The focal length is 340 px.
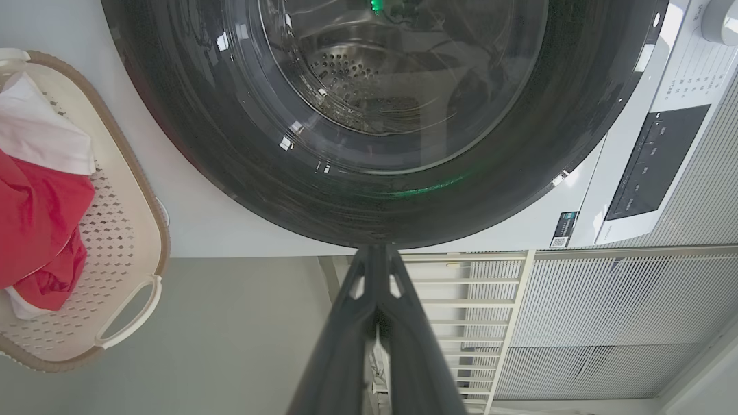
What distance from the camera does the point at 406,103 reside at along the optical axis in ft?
1.239

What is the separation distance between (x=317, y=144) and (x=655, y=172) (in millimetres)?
423

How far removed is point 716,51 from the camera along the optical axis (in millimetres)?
310

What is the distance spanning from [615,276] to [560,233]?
162.2 centimetres

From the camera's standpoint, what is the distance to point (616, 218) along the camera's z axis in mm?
445

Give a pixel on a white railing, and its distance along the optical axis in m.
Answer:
[486, 317], 1.783 m

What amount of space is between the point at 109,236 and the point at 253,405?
75.7 centimetres

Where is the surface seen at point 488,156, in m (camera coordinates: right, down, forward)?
(0.132, -0.056, 0.364)

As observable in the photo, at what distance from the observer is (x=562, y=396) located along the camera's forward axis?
2.402 meters

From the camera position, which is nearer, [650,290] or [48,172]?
[48,172]

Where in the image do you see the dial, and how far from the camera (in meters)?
[735, 8], 0.257 meters

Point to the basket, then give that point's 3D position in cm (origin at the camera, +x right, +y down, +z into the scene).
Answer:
[136, 234], at (-31.8, 3.7, 45.8)

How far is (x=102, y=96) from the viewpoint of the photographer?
1.225ft

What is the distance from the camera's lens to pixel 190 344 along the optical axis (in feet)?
2.369

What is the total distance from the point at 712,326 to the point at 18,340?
285.5 centimetres

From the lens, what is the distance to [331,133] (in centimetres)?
40.4

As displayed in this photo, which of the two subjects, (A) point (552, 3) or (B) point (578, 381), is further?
(B) point (578, 381)

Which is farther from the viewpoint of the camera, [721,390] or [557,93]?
[721,390]

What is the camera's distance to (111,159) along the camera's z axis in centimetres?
41.0

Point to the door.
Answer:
(212,131)

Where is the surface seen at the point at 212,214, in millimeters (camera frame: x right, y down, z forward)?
(-221, 10, 476)
